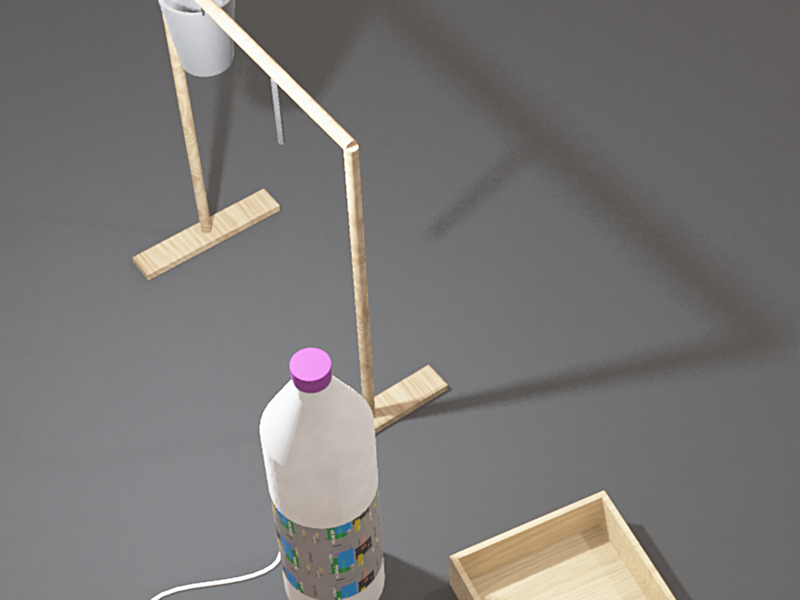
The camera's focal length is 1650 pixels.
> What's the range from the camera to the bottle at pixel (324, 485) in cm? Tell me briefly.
Roughly 125 centimetres from the viewpoint.
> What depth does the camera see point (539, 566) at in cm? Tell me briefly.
The depth is 145 centimetres.
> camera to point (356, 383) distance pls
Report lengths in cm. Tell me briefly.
Around 158 centimetres.
